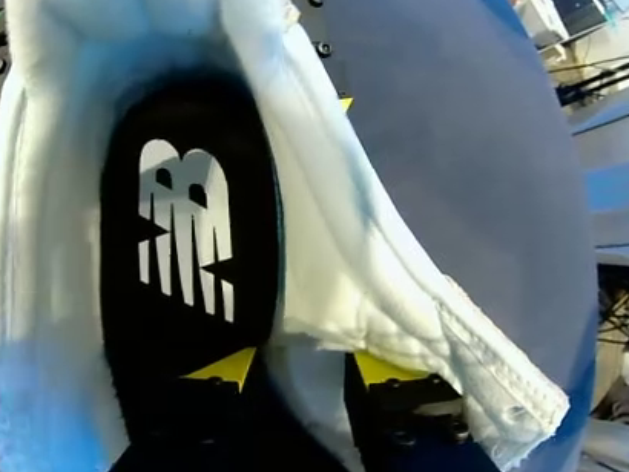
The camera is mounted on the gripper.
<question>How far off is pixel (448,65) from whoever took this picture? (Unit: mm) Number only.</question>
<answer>185</answer>
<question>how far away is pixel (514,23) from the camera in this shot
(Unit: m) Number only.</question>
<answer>0.225</answer>
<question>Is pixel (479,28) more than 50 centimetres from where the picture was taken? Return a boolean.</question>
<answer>false</answer>
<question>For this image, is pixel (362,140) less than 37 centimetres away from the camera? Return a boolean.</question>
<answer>true</answer>
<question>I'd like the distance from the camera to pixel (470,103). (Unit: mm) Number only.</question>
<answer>186</answer>
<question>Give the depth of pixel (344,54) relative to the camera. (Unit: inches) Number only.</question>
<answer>6.3</answer>
